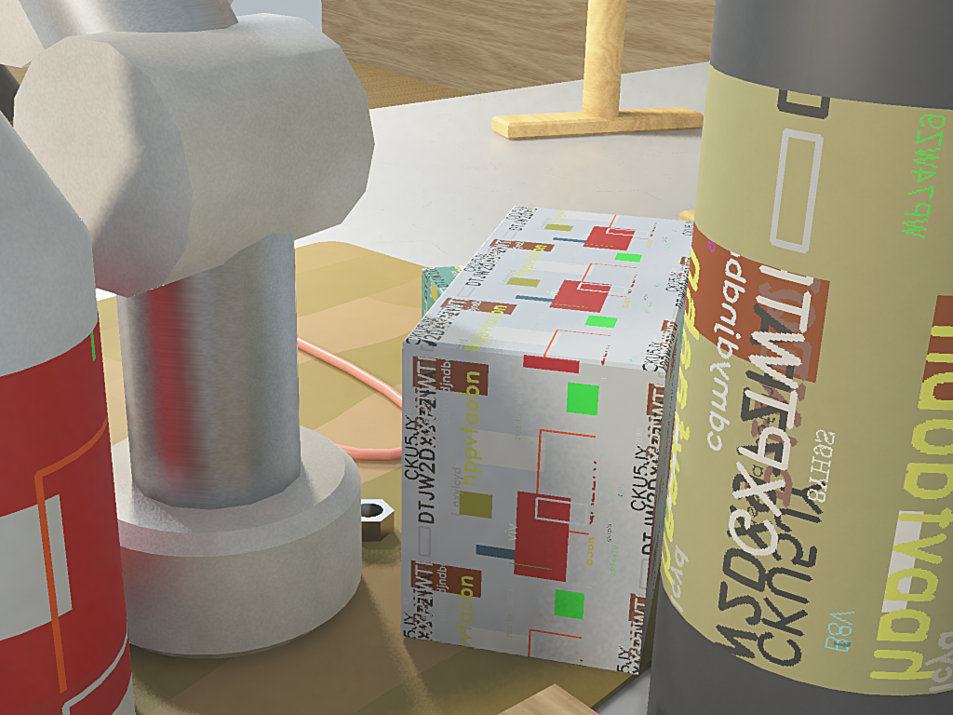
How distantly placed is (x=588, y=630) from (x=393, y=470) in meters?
0.12

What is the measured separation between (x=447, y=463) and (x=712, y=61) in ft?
0.37

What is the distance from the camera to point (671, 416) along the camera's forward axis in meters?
0.32

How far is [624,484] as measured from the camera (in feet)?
0.92

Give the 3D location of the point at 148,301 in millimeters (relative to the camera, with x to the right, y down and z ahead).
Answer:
(-75, -13, 280)

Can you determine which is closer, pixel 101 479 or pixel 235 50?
pixel 101 479

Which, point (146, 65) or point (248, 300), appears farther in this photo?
point (248, 300)

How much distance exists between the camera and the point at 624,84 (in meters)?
1.11

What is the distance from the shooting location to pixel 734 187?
220mm

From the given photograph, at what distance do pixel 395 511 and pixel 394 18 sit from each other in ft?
15.37

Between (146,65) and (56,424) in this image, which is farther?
(146,65)

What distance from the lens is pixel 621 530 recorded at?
28.5 cm

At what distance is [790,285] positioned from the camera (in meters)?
0.21

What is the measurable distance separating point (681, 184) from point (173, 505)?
20.86 inches

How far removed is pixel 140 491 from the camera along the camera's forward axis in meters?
0.30

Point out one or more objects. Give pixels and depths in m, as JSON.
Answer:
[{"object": "box", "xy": [544, 438], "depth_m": 0.281}]

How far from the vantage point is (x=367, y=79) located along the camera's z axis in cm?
475.4

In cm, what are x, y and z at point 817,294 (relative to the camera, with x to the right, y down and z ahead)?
(5.8, -1.1, 21.1)
